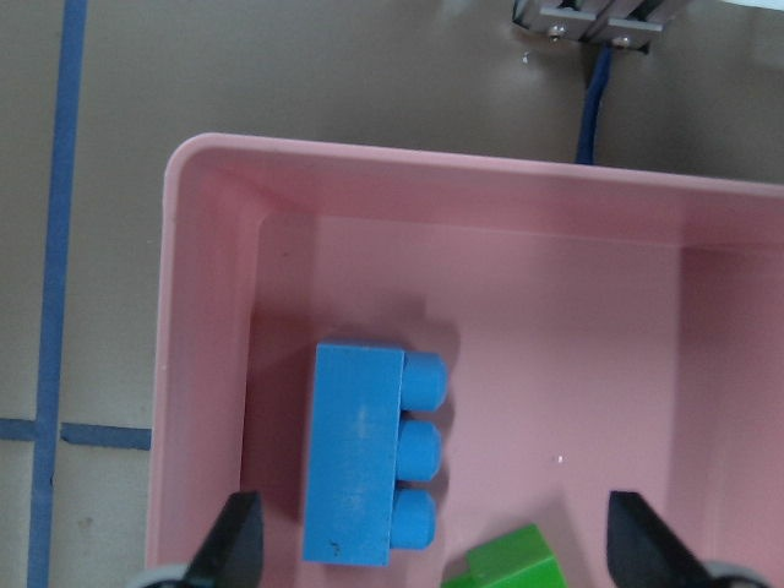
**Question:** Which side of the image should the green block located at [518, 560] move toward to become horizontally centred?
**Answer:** Left.

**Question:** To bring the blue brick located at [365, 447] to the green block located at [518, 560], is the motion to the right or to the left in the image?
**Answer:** Right.

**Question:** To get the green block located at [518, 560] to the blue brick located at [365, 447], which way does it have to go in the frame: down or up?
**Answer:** Up.

